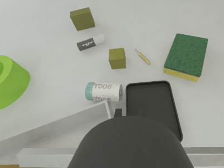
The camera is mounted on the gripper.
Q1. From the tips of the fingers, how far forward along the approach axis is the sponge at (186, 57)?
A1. I'd say 129 mm.

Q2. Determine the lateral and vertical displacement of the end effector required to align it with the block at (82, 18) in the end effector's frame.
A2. The move is 130 mm left and 143 mm up.

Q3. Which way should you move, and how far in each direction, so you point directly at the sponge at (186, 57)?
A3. Approximately 110 mm right and 47 mm up.

